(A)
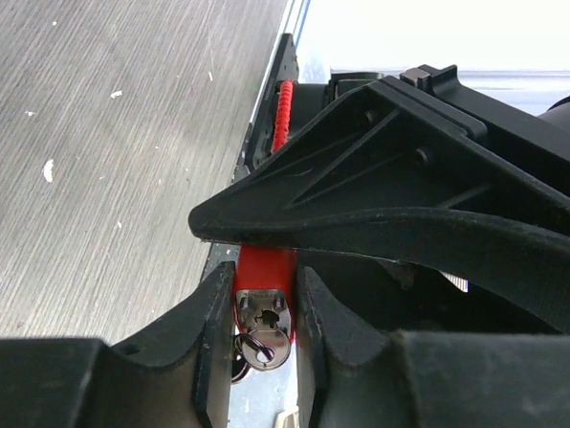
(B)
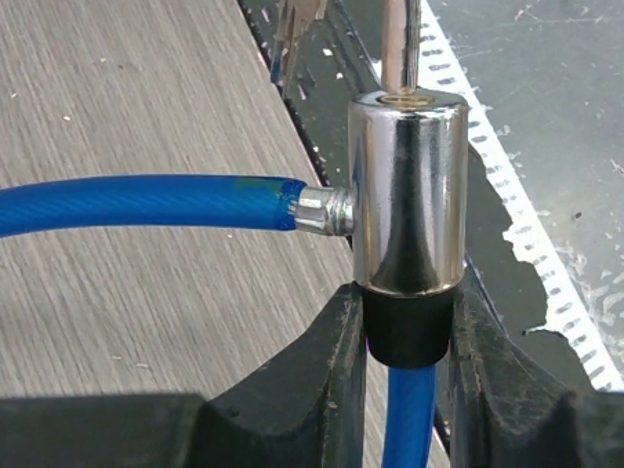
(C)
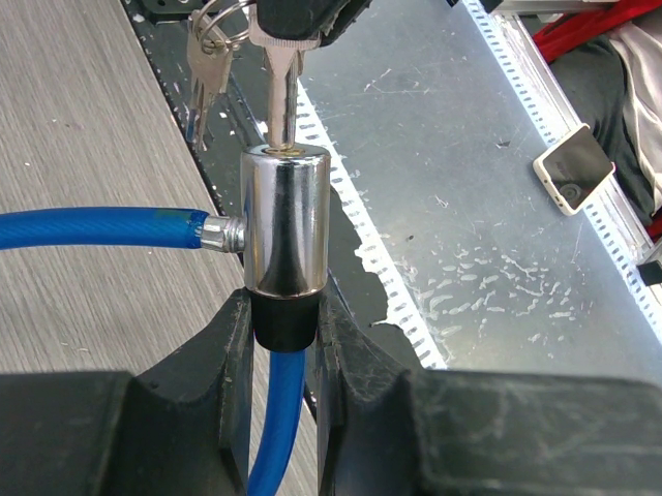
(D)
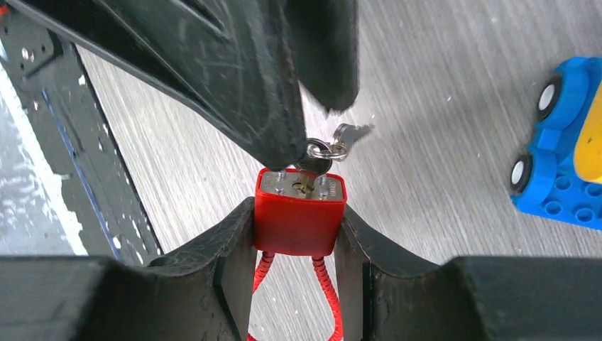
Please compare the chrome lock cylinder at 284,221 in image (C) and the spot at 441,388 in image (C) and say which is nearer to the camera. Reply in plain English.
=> It looks like the spot at 441,388 in image (C) is nearer.
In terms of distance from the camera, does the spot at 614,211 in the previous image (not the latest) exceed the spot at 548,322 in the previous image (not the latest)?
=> yes
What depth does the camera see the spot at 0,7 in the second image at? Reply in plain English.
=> Depth: 0.313 m.
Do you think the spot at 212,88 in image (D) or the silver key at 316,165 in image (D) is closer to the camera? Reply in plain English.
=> The spot at 212,88 in image (D), I think.
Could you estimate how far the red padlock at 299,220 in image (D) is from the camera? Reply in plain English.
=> The depth is 0.112 m.
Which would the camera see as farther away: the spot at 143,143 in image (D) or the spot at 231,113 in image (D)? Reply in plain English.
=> That's the spot at 143,143 in image (D).
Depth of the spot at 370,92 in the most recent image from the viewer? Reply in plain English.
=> Roughly 0.229 m from the viewpoint.
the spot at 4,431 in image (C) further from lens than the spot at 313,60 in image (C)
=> no
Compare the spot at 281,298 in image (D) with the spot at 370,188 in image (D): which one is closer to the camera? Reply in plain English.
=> Should be the spot at 370,188 in image (D).
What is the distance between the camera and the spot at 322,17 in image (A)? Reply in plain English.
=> 0.707 m, roughly.
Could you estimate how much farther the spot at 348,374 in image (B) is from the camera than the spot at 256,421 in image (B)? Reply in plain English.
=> Around 0.033 m, I think.
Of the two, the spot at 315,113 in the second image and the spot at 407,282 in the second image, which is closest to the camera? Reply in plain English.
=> The spot at 407,282 in the second image is in front.
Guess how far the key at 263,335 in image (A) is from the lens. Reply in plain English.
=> The depth is 0.126 m.
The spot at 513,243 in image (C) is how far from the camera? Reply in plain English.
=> It's about 0.491 m away.
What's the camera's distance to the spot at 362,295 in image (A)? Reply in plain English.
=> Estimated at 0.154 m.
